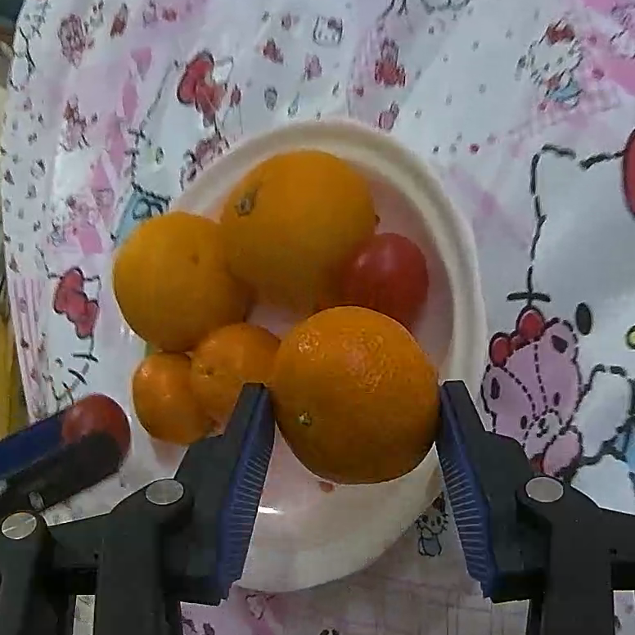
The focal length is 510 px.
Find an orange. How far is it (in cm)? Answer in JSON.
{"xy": [353, 387], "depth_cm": 10.3}
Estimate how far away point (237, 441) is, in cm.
9.2
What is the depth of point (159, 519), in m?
0.067
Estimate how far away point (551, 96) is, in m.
0.163
